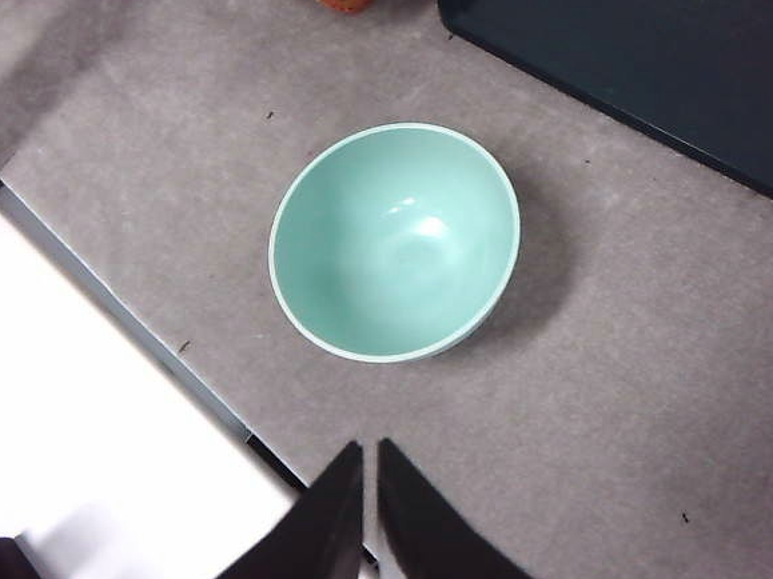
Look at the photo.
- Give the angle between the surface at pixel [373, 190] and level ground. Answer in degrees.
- 58 deg
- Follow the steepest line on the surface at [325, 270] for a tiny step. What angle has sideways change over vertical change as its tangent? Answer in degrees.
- 33 deg
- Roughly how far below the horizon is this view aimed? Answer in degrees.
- 66 deg
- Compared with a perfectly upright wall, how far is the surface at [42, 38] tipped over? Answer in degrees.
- 90 deg
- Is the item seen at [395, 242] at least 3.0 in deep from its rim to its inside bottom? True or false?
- False
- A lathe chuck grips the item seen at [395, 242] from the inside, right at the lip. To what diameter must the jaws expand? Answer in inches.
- 4.5 in
